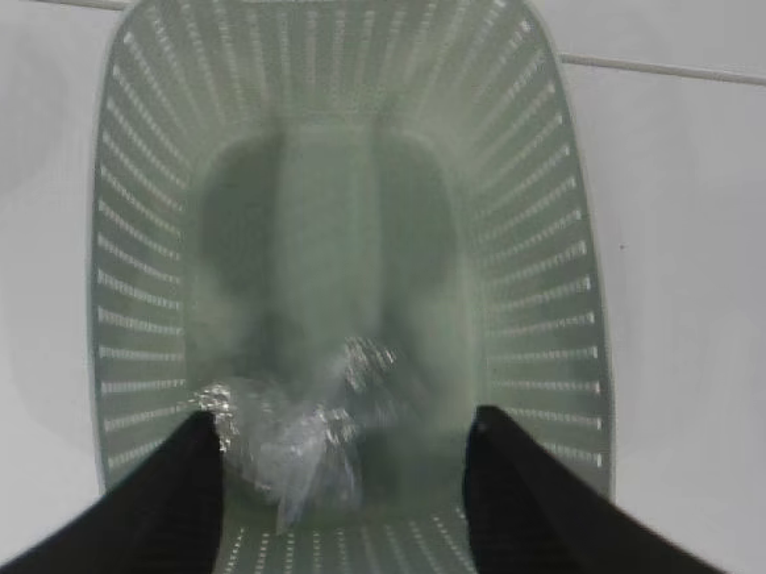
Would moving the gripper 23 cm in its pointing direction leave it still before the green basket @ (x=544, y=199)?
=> no
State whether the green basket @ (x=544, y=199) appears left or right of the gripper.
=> Right, no doubt.
